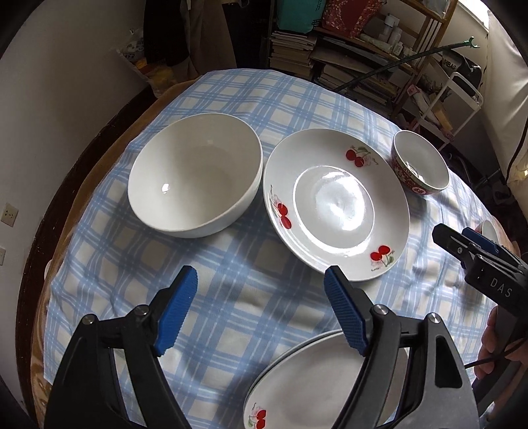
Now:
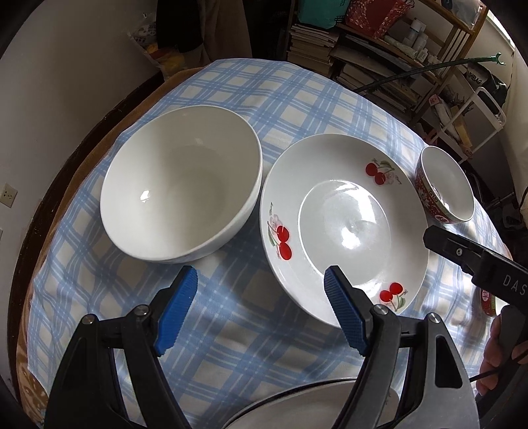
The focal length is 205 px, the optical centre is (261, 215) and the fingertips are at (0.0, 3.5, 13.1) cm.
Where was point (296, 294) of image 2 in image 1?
[301, 254]
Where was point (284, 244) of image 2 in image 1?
[284, 217]
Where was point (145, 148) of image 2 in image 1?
[162, 151]
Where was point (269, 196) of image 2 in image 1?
[269, 180]
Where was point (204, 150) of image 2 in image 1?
[212, 149]
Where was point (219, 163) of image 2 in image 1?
[226, 158]
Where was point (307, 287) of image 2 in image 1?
[308, 249]
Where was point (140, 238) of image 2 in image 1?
[165, 222]
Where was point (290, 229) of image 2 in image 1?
[288, 206]
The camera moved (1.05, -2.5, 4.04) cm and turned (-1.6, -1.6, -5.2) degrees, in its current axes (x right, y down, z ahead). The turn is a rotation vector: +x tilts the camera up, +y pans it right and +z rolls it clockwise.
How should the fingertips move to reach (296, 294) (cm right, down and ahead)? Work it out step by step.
Same point in image 1: (301, 254)
Lens distortion: too large to triangulate
Estimated depth: about 13.6 cm
Right of the camera: about 2.5 cm
Down from the camera: about 5.7 cm
From the fingertips = (right, down, depth) - fingertips = (2.5, 5.7, 13.6) - (0.0, 3.5, 13.1) = (2.5, 2.2, 0.5) cm
Between the fingers? no
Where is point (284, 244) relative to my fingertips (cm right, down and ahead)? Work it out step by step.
Same point in image 1: (284, 217)
Lens distortion: small
With the camera's turn undone = (284, 217) rotated by (1.6, 1.6, 5.2) degrees = (290, 214)
Parallax in y = 214 - 244 = -30 px
Pixels from centre = 214 - 215 = -1 px
Depth = (focal length * move down - pixels from centre * move ahead) / parallax = (205 * (-2.5) - (-1) * 4.04) / (-30) = (-512.5 - (-4.04)) / (-30) = -508.46 / (-30) = 16.9 cm
Right of the camera: about 2.0 cm
Down from the camera: about 2.5 cm
From the fingertips = (right, down, depth) - fingertips = (2.0, 2.5, 16.9) - (0.0, 3.5, 13.1) = (2.0, -1.0, 3.8) cm
Between the fingers? no
